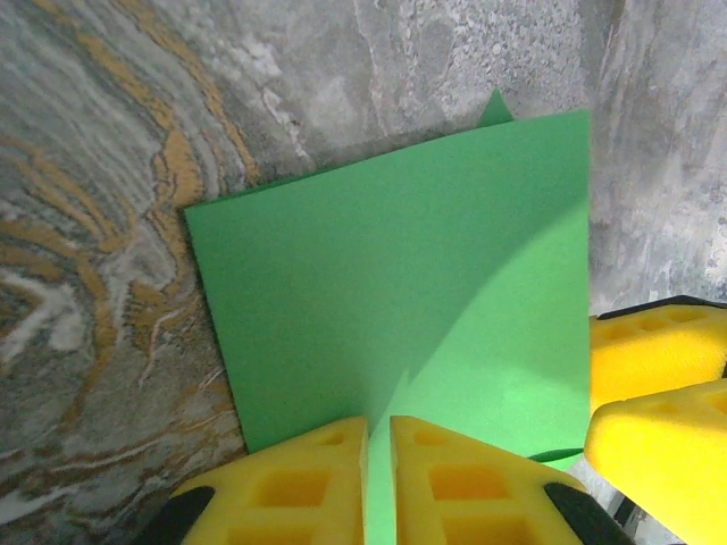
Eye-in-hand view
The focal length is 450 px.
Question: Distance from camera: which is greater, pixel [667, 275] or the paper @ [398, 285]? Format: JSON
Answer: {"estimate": "pixel [667, 275]"}

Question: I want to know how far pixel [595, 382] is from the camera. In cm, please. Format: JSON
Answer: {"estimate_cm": 13.2}

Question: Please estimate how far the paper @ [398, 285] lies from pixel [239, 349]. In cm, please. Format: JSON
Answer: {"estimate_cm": 3.4}

